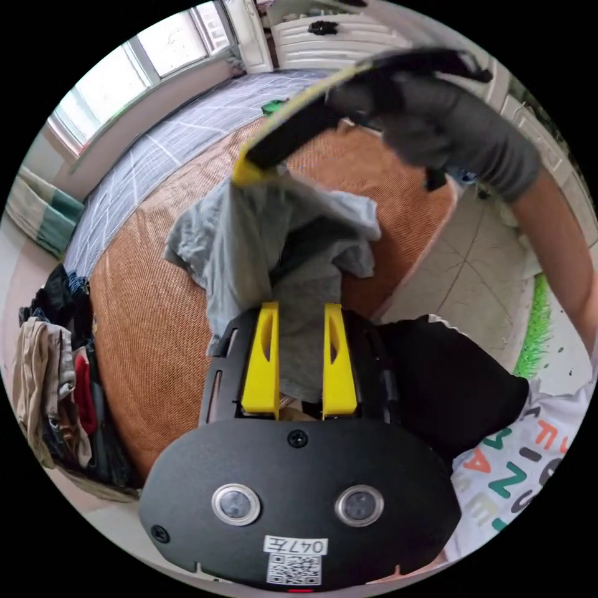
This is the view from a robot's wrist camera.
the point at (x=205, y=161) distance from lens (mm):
609
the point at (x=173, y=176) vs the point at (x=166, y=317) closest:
point at (x=166, y=317)
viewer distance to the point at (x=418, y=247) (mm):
420
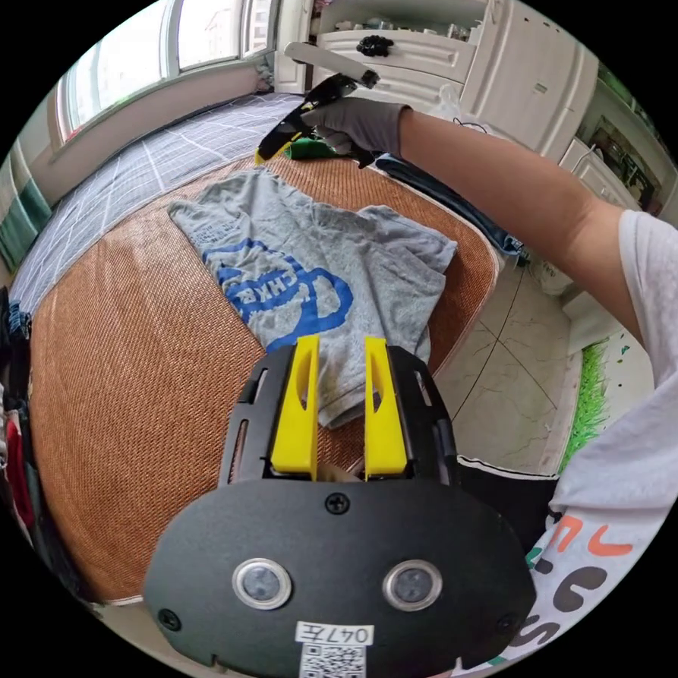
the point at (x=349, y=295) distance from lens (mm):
433
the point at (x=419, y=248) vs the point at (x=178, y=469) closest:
point at (x=178, y=469)
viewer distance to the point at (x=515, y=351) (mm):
1498
